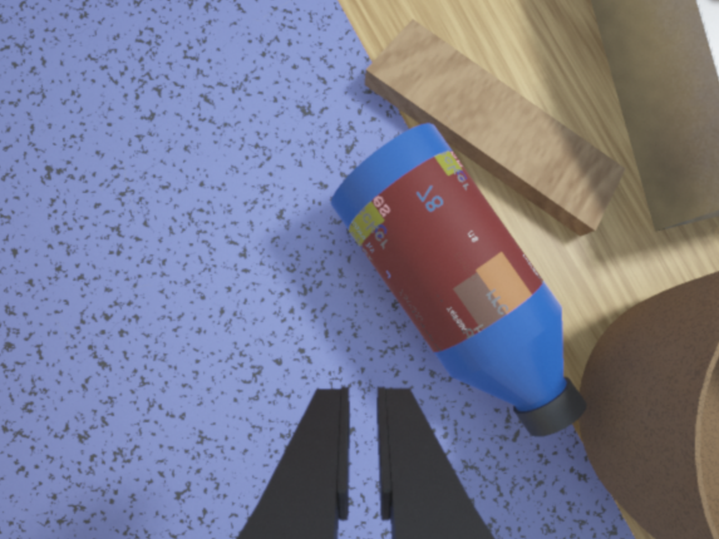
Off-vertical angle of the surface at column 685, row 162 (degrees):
0
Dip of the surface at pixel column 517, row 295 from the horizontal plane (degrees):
14
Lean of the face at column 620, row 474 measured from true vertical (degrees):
6
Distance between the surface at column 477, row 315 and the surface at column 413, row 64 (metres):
0.149
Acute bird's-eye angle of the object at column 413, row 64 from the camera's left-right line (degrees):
35
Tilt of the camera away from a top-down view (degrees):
9
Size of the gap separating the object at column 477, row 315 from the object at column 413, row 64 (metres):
0.019
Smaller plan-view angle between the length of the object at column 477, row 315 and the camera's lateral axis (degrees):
55
